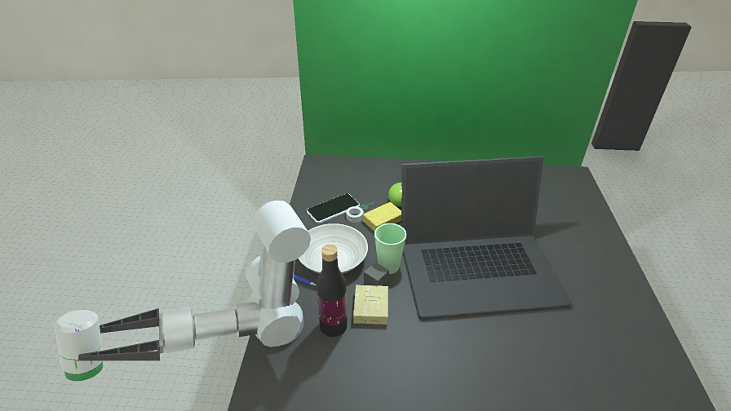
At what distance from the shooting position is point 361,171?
1.533 meters

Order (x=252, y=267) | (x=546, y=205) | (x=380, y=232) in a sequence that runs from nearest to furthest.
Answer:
(x=252, y=267) < (x=380, y=232) < (x=546, y=205)

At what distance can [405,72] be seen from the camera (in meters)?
1.484

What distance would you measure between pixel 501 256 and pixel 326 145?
0.730 meters

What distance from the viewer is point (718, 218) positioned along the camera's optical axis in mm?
2313

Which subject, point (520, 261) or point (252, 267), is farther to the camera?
point (520, 261)

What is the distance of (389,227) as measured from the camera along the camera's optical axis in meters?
1.174

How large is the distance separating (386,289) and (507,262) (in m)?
0.324

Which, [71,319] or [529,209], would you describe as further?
[529,209]

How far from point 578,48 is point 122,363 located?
1.786 meters

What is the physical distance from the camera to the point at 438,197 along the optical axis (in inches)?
47.77

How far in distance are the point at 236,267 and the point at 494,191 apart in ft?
4.025

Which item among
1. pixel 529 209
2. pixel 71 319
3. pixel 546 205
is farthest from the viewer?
pixel 546 205

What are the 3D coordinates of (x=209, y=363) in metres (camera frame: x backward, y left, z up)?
(-1.677, 0.540, -0.546)

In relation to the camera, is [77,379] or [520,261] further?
[520,261]

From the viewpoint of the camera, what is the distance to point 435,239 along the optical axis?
49.48 inches

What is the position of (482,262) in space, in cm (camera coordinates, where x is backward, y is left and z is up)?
(-120.3, -29.0, -14.3)

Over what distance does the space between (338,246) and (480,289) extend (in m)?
0.371

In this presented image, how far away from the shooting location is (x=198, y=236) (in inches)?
86.08

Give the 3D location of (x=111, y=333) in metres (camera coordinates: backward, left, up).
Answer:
(-1.769, 0.927, -0.468)

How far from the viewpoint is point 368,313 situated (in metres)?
1.060

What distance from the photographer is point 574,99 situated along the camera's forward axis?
150.3 cm

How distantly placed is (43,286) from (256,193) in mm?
970
